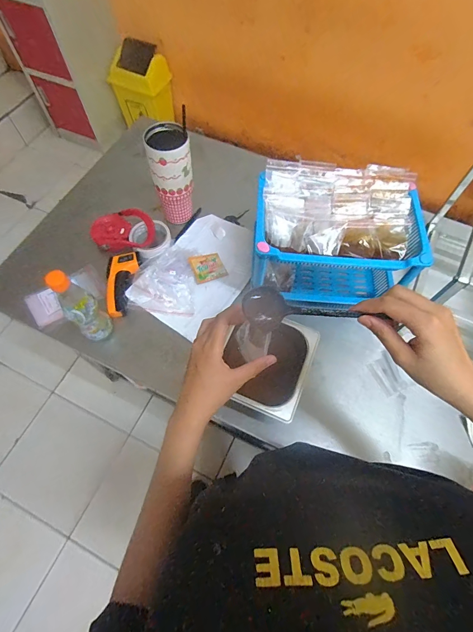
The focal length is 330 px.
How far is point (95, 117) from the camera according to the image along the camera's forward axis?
6.344 ft

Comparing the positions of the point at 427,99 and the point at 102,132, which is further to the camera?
the point at 102,132

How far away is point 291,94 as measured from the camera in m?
1.848

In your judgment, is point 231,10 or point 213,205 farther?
point 231,10

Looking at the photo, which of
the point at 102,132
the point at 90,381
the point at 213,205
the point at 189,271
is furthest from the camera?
the point at 102,132

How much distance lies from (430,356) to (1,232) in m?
2.192

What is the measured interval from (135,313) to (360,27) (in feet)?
5.490

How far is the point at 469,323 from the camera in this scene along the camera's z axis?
748 millimetres

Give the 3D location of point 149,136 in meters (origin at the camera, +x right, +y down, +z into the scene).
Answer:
(-0.175, -0.358, 0.650)

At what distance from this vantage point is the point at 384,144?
5.806ft

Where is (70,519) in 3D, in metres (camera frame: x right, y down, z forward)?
(-0.708, 0.862, 1.403)

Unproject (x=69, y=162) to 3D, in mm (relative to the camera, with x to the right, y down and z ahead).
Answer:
(-1019, -936, 1984)

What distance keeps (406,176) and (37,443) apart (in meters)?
1.678

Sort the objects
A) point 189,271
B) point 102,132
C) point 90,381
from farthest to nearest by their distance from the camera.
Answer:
point 102,132 → point 90,381 → point 189,271

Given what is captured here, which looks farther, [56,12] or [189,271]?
[56,12]

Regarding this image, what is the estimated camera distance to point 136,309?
2.339 ft

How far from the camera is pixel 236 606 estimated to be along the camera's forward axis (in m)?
0.308

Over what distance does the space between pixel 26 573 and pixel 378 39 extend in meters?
2.723

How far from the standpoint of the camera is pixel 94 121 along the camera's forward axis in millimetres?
1937

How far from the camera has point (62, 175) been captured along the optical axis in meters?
1.989

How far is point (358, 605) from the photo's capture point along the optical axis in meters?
0.197

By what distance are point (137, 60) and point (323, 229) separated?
75.14 inches

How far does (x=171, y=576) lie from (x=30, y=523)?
145.0cm
